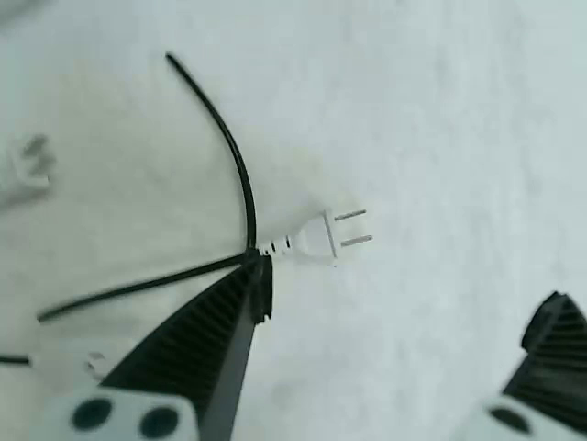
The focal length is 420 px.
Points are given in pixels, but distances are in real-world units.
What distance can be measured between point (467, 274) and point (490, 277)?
0.034ft

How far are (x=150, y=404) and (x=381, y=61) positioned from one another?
0.17 m

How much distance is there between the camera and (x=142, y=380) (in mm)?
82

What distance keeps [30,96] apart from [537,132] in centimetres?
23.9

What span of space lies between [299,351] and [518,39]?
0.572 feet

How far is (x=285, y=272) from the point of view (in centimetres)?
20.5

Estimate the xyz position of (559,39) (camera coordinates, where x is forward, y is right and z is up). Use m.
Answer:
(0.178, 0.116, 0.075)

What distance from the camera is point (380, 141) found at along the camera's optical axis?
0.630 feet

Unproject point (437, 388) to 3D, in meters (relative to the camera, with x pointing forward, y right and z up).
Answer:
(0.205, 0.073, -0.085)

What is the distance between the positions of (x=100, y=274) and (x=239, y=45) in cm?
13.3

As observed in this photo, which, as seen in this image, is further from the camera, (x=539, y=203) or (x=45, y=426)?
(x=539, y=203)

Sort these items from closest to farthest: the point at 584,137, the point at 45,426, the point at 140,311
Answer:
the point at 45,426
the point at 584,137
the point at 140,311

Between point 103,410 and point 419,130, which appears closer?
point 103,410

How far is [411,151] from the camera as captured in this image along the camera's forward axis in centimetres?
19.1

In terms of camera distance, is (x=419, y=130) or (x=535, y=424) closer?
(x=535, y=424)

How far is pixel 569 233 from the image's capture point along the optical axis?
18.9cm

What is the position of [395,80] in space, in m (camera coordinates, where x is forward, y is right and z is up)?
(0.188, 0.048, 0.060)

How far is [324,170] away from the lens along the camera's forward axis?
0.645ft

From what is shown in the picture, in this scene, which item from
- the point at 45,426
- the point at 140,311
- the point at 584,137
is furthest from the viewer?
the point at 140,311

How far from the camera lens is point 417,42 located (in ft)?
0.61

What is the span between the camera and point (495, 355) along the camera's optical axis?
0.655ft

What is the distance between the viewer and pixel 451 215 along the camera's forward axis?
19.3cm

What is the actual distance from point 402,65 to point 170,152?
11.5cm
